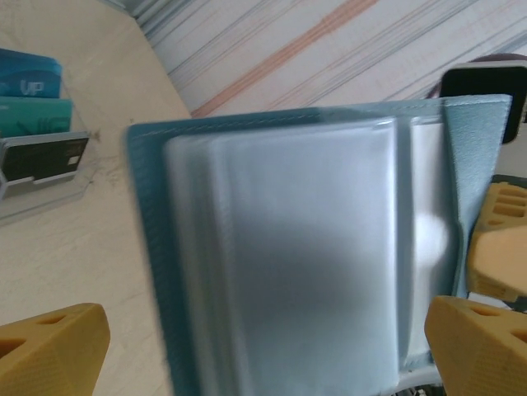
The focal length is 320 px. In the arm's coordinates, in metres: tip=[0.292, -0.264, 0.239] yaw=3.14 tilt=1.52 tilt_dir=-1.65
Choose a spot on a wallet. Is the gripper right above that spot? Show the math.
Wallet: pixel (306, 231)
Going straight down, the gripper lands at: (263, 313)
Gap right in the picture ~ -0.011 m, ignoring height (the point only appears right of the landing spot because of the viewpoint)
Gap up in the picture ~ 0.011 m
Picture right, in the arm's axes = (cos(yaw), sin(yaw)) = (cos(3.14), sin(3.14)) = (-1.000, 0.002)
Picture up, in the arm's axes = (-sin(yaw), cos(yaw)) = (-0.002, -1.000)
Move = gap right * picture right + gap up * picture up = -0.011 * (-1.000, 0.002) + 0.011 * (-0.002, -1.000) = (0.011, -0.011) m
New position = tip + move = (0.292, -0.264) + (0.011, -0.011) = (0.303, -0.275) m
Length of the move = sqrt(0.011**2 + (-0.011)**2) = 0.016 m
Lined up (within 0.02 m)? 0.016 < 0.02, so yes
